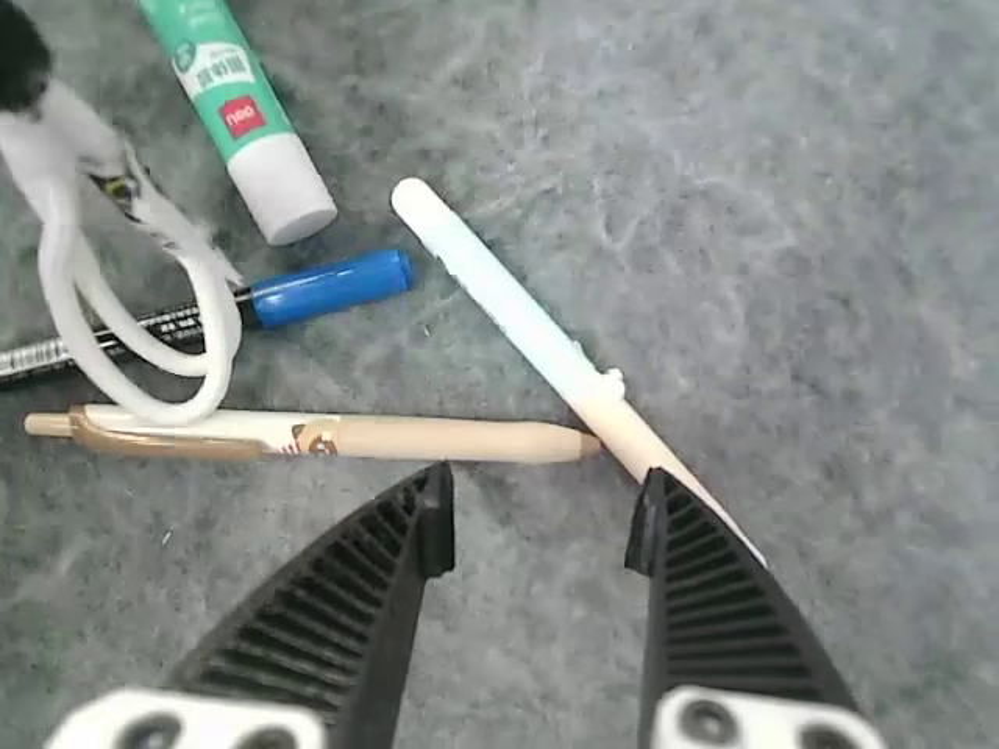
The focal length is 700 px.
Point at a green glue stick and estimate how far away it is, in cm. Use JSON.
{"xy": [234, 92], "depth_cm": 18.7}
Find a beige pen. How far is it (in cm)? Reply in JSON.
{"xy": [311, 437], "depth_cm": 18.3}
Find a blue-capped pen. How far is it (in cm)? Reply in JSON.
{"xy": [327, 289], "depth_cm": 18.8}
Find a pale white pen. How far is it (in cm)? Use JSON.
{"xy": [517, 320], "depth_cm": 18.9}
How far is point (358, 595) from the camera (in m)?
0.097
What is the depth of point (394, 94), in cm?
21.2
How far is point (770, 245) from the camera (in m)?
0.210
